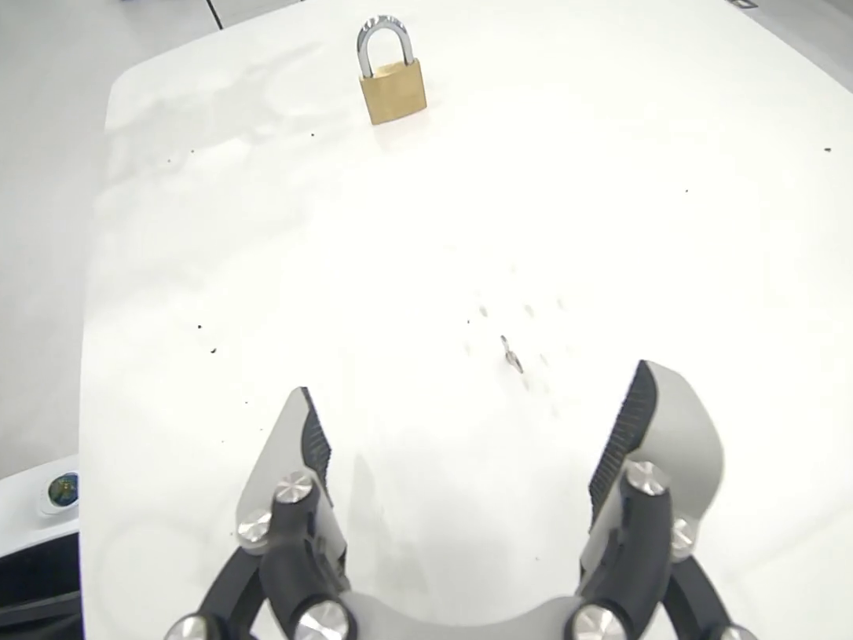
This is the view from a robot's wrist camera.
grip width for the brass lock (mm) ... 41
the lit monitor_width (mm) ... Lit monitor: not visible
